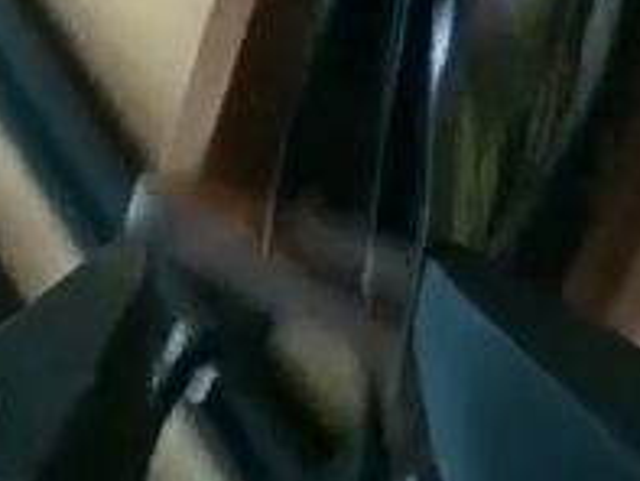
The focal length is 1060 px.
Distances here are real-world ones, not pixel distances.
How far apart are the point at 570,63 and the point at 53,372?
94 mm

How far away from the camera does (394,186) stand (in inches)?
6.02

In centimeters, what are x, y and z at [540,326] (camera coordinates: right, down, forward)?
(1.8, 0.7, 8.9)

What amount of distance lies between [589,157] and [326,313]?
0.045 meters

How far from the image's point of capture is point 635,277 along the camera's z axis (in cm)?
19.9

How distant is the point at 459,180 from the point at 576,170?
1.6 centimetres

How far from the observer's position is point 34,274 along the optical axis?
0.855 feet

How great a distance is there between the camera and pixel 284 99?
16.1 centimetres

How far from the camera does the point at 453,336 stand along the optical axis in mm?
97

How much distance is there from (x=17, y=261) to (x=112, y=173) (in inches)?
1.94

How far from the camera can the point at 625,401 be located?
0.076m

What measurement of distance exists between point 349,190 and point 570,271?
33 millimetres

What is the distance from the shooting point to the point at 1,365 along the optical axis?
0.074 meters

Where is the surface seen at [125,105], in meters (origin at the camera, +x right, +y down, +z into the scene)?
(-0.046, -0.032, 0.243)

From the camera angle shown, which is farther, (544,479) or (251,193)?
(251,193)

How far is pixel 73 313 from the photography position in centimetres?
8.4

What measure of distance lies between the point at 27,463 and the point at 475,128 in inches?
3.84

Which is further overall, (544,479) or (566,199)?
(566,199)

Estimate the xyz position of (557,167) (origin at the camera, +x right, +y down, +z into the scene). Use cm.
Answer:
(3.2, -1.0, 14.8)

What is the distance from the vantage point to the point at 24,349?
7.7 cm
